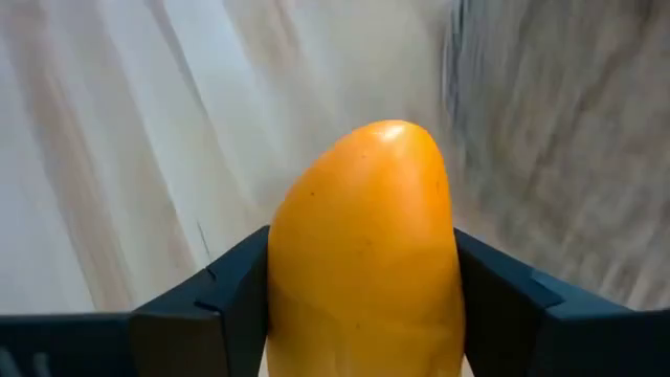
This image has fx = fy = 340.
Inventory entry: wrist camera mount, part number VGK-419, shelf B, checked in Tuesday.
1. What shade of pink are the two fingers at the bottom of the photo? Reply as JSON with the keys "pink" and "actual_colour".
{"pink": false, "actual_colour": "black"}
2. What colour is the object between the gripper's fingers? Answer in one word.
Orange
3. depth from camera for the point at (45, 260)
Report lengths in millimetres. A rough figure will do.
237
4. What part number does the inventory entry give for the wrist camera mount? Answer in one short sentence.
The part number is VGK-419.
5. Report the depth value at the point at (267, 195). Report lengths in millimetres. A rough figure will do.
242
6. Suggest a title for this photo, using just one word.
Closeup
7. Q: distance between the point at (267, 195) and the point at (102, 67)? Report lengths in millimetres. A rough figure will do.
167
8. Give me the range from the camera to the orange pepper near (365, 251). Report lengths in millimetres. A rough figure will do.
76
